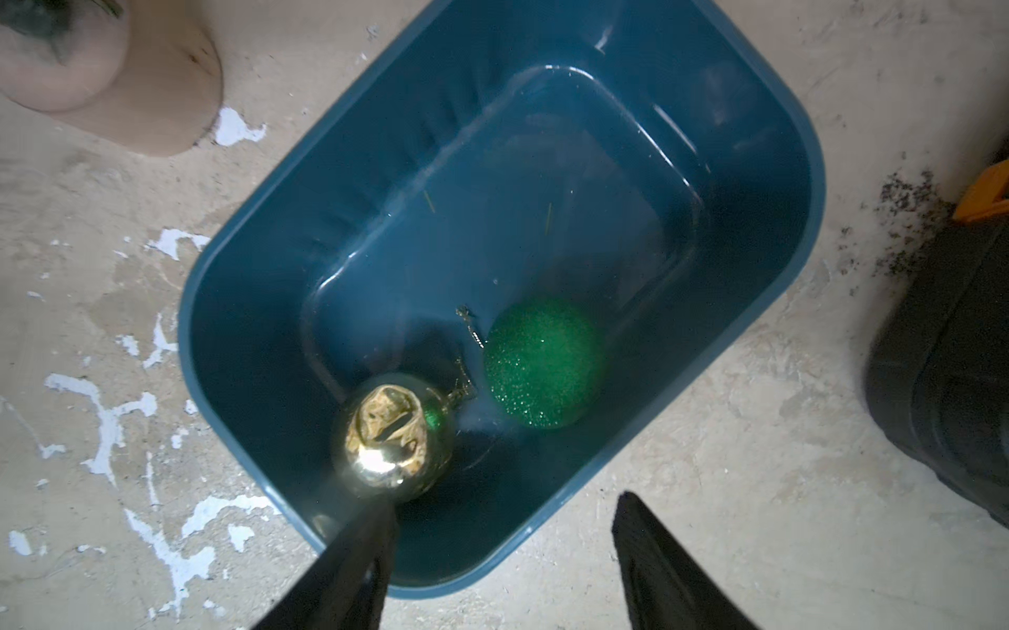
> Reading across the image the way English is read, which one comes earlier, the green ornament located at (x=544, y=363) or the gold ornament located at (x=392, y=437)?
the gold ornament
> Suppose the gold ornament located at (x=392, y=437) gets packed so it sits right over the green ornament located at (x=544, y=363). In the photo, does the gold ornament located at (x=392, y=437) move right or left?
right
